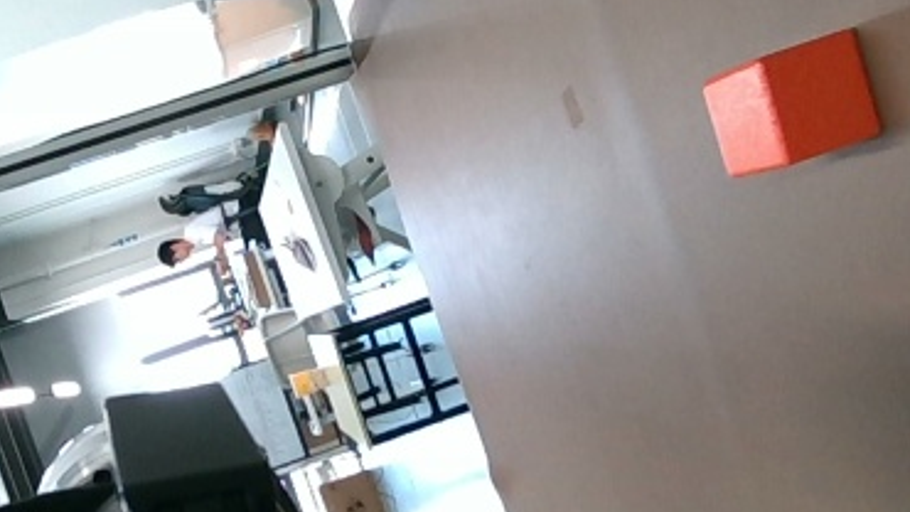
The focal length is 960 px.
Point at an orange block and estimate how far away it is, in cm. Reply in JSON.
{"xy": [800, 102], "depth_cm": 42.1}
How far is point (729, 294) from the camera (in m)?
0.608
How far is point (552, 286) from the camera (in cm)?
91.9
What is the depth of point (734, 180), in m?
0.559
